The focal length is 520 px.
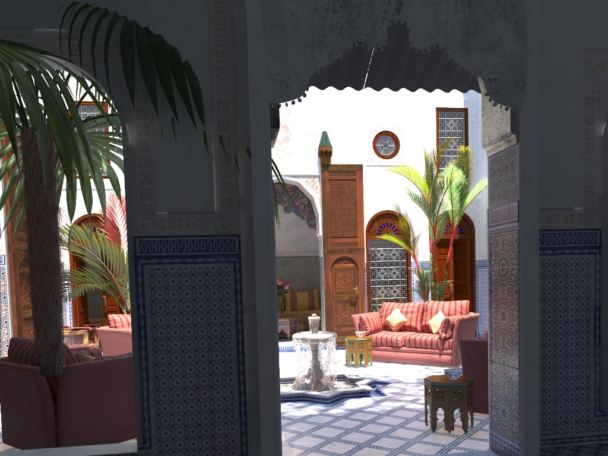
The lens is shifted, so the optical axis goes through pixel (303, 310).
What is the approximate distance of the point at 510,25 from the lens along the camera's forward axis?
2218mm

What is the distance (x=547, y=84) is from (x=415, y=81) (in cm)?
82

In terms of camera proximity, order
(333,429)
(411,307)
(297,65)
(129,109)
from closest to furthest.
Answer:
(297,65)
(129,109)
(333,429)
(411,307)

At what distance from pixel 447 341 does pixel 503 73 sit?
3645 mm

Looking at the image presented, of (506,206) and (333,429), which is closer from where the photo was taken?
(506,206)

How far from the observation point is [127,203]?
7.29 ft

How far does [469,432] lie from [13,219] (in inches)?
176

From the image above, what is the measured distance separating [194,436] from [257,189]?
1157 mm

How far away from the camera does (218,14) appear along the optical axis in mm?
2323

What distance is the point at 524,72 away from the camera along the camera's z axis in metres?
2.24

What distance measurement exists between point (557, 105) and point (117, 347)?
435 centimetres

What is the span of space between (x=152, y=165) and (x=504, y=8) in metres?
1.66

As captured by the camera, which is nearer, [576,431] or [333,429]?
[576,431]

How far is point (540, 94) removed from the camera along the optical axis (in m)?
2.55

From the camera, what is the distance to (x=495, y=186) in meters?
2.48

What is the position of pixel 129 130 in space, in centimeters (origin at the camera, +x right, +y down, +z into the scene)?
(-77, -79, 230)

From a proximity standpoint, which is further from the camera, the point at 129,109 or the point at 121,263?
the point at 121,263

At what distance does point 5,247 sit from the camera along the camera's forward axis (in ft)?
16.1

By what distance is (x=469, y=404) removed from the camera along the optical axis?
325 centimetres

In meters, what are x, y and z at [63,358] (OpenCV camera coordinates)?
(-1.25, 0.25, 2.72)

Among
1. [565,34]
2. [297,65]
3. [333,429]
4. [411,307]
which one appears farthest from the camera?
[411,307]

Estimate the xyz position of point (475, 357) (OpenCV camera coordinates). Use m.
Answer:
(1.17, 0.33, 3.55)

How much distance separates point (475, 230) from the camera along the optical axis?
7406 millimetres
